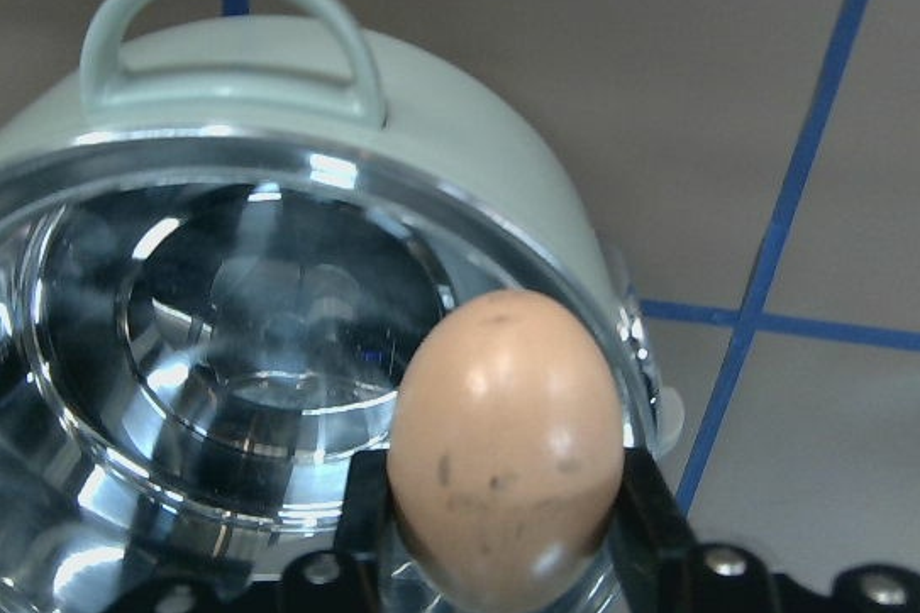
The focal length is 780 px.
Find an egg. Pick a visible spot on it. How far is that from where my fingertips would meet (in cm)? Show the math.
Where the fingertips would meet: pixel (497, 495), depth: about 16.0 cm
Egg: pixel (505, 456), depth: about 13.1 cm
Forward = object depth - fingertip depth = 13.1 - 16.0 = -2.9 cm
Right of the fingertips: about -0.1 cm
Down from the fingertips: about -1.7 cm
Total distance = sqrt(forward^2 + right^2 + down^2) = sqrt((-2.9)^2 + (-0.1)^2 + (-1.7)^2) = 3.4 cm
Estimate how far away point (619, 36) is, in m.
0.29
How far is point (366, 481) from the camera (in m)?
0.14
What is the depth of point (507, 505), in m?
0.13
